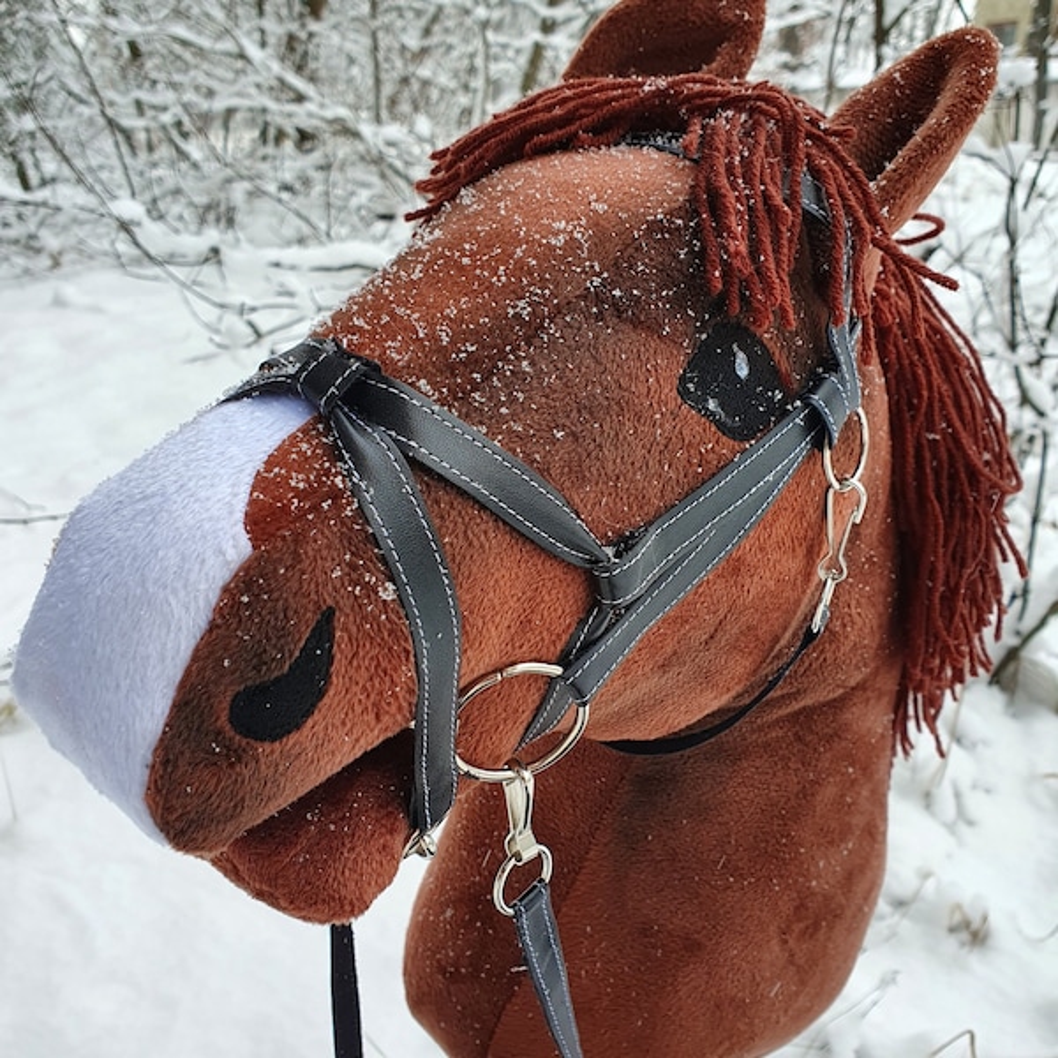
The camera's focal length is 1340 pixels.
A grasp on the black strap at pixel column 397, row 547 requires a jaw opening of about 2.0cm.
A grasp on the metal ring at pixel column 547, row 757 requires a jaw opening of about 5.1cm.
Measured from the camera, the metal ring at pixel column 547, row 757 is 54.1cm away.
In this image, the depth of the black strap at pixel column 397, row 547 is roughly 46.1cm.
